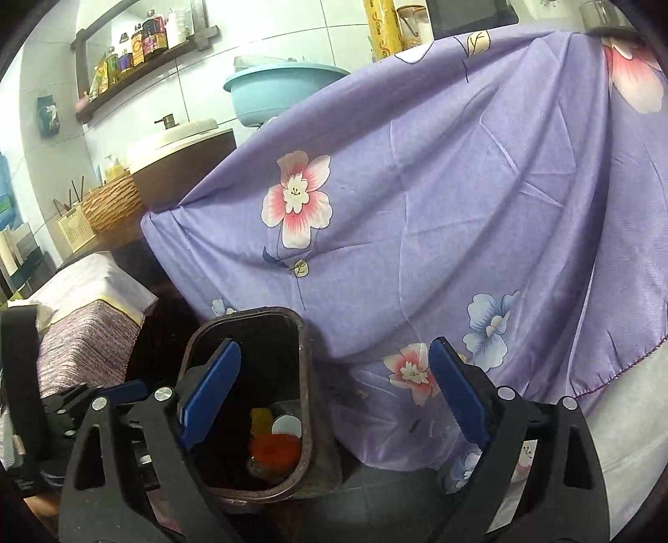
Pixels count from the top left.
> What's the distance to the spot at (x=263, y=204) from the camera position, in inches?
17.1
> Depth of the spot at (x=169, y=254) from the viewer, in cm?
52.1
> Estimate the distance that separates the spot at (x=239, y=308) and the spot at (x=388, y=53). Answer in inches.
31.9
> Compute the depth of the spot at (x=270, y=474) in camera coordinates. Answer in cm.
33.9
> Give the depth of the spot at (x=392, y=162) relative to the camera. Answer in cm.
28.1
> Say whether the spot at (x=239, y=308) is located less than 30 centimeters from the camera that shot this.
nope
